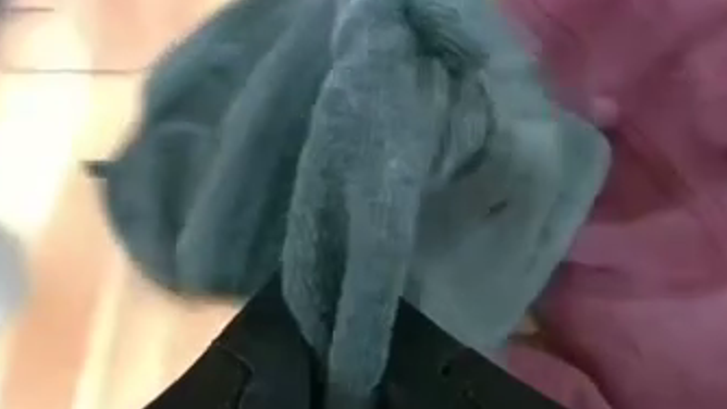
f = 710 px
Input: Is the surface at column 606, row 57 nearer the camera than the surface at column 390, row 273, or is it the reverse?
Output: surface at column 390, row 273
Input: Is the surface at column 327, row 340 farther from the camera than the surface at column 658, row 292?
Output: no
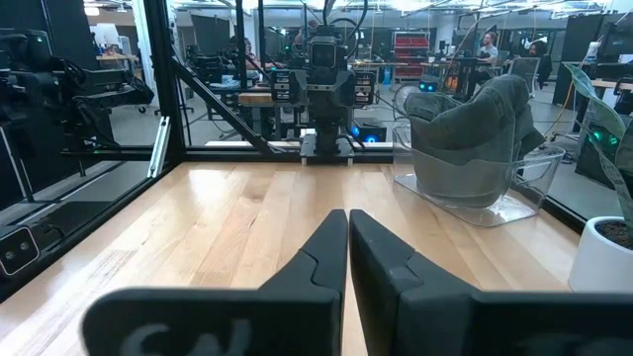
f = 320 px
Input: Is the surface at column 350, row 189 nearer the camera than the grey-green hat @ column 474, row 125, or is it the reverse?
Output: grey-green hat @ column 474, row 125
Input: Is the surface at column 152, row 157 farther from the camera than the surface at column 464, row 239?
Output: yes
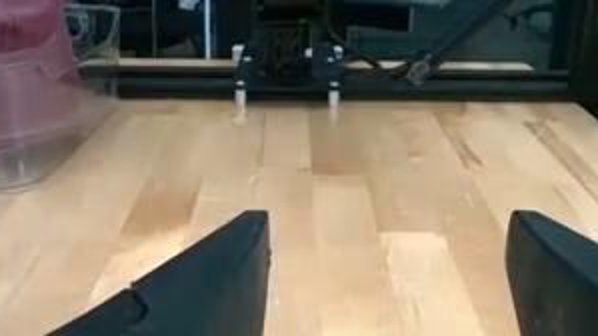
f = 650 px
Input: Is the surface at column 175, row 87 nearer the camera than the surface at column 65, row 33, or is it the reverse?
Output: surface at column 65, row 33
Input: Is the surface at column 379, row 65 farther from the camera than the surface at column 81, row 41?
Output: yes
